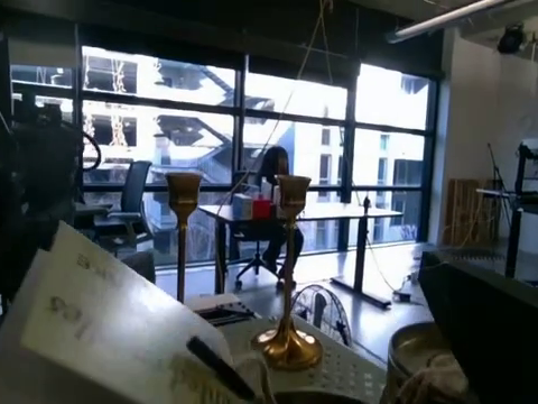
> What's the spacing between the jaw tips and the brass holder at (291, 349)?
240 mm.
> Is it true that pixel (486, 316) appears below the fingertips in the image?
Yes.
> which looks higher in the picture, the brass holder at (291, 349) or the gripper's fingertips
The gripper's fingertips.
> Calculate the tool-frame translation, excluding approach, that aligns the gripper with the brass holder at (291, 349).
Right: 17 mm; down: 180 mm.
